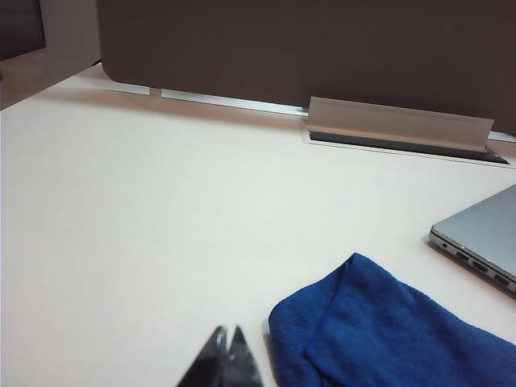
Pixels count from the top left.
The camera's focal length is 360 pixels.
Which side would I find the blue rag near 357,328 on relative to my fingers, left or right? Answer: right
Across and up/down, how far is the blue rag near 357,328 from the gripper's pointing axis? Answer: right by 3.1 in and down by 5.9 in
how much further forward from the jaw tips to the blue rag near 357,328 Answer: roughly 5.3 in
